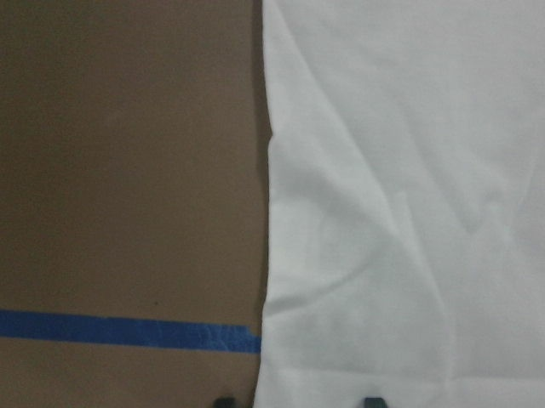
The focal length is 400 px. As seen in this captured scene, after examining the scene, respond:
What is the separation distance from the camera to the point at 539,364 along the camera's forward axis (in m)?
0.144

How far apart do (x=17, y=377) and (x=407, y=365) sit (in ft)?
0.459

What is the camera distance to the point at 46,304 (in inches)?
5.54

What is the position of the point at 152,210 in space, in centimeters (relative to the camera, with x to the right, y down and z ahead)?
(-4.3, 0.1, 14.1)

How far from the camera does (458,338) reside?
143 mm

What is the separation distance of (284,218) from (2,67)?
0.371 ft

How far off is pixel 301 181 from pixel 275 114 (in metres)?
0.026

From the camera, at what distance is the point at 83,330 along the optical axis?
141 mm

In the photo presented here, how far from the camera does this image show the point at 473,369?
143 mm

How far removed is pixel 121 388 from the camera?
14.2cm

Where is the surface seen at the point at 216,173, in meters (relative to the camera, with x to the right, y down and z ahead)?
(-0.020, -0.012, 0.142)

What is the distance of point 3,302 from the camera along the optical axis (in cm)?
14.0

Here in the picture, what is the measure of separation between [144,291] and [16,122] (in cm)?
7.5

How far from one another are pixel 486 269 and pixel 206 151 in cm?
11.0

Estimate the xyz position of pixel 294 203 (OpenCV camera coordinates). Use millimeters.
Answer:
(8, -1, 142)

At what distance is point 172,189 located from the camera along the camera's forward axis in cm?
14.2

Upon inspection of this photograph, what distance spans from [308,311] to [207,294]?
0.121 ft

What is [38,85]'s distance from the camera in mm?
139
